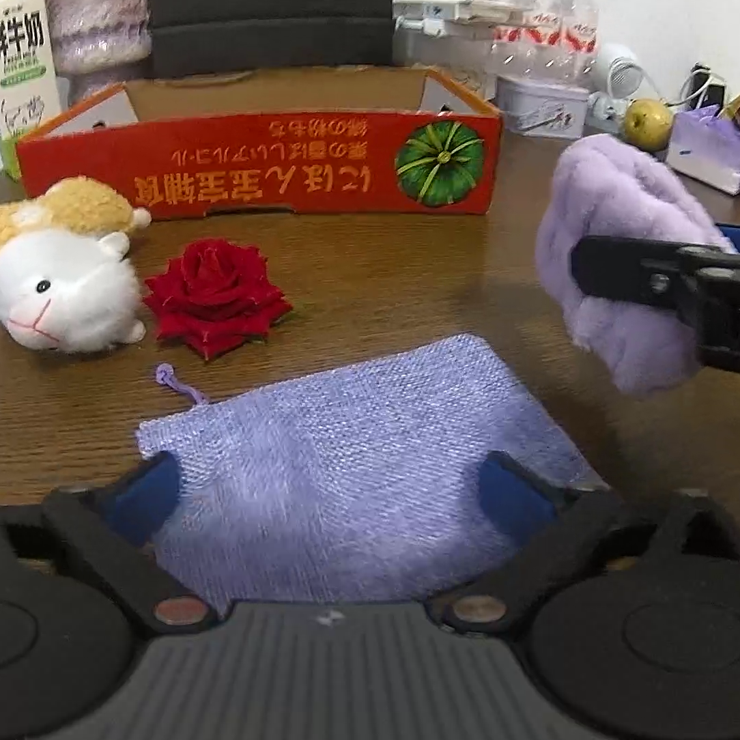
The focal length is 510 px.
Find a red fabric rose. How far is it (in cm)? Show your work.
Location: (215, 299)
Edges: (158, 328), (266, 269)
Apparent span = √((266 - 158)² + (328 - 269)²) = 123 px
Physical span ≈ 5.2 cm
Distance = focal length · physical span / apparent span = 510 · 5.2 / 123 = 21.6 cm
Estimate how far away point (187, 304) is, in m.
0.20
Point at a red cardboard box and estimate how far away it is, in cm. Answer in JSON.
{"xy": [317, 138], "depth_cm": 29.2}
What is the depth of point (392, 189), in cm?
31.5
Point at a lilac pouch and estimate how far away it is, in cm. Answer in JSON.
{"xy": [336, 484], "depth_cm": 15.3}
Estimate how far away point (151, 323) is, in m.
0.23
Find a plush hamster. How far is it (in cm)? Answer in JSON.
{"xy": [48, 268], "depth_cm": 18.6}
